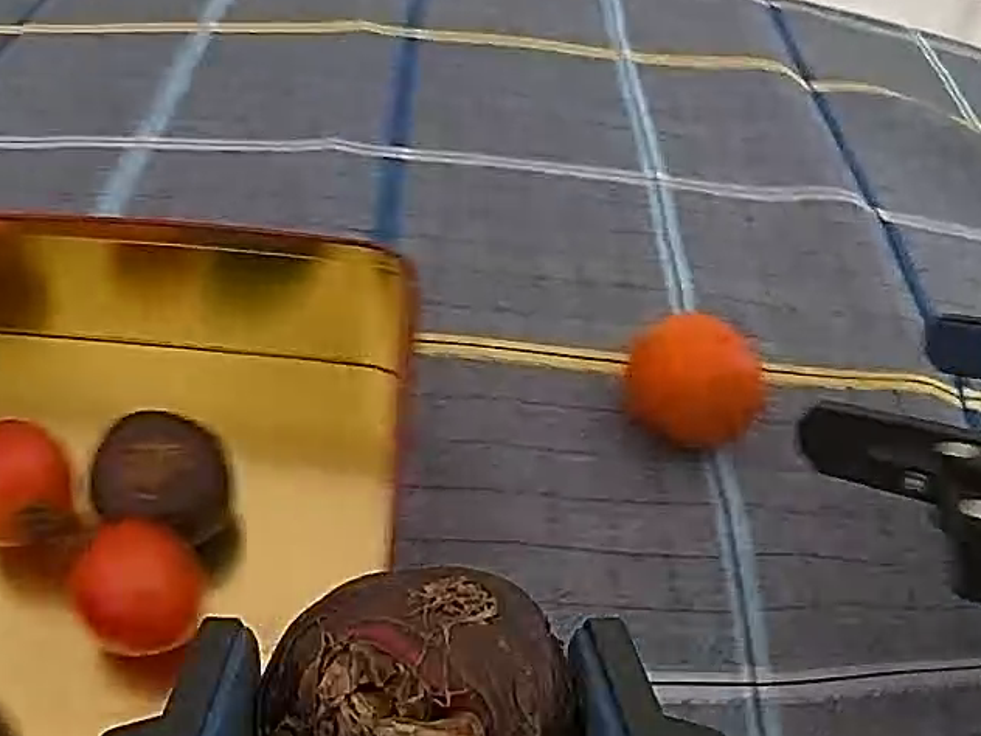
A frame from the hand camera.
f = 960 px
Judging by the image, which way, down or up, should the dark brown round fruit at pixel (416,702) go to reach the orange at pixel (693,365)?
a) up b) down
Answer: a
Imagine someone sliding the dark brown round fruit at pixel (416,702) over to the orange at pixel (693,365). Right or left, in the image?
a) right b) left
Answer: a
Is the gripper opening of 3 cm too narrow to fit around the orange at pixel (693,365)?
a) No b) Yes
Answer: b
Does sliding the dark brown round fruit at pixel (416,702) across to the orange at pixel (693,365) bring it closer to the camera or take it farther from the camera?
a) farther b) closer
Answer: a
